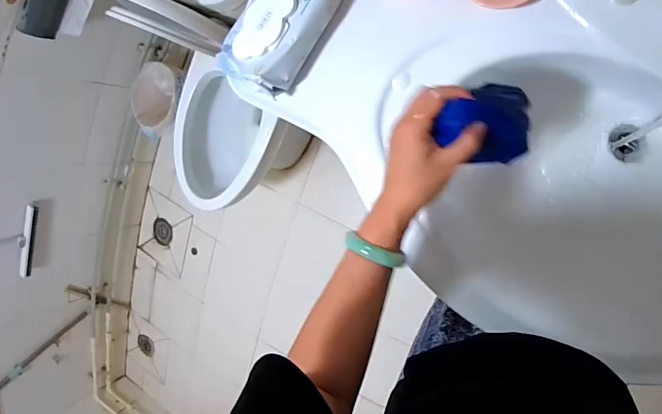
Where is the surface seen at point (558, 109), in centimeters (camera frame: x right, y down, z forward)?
(34.3, -15.3, 59.6)

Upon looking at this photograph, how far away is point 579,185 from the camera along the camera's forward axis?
1.845ft

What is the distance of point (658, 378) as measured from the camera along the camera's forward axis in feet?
1.440

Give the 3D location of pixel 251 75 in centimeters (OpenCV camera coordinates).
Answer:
(-11.2, -16.9, 55.7)

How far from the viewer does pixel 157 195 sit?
1.913 metres

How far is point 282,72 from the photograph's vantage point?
1.813ft

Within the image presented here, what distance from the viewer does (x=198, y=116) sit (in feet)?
4.433

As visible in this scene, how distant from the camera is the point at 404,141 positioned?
0.406m

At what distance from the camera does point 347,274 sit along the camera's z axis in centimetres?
40.6

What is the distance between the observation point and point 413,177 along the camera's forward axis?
1.330 ft

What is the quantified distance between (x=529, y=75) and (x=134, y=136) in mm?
1512

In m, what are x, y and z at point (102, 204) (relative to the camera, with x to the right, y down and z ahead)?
(-0.959, -0.010, 1.633)

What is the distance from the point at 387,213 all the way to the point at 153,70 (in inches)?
56.49

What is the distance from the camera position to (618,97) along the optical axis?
55.5cm
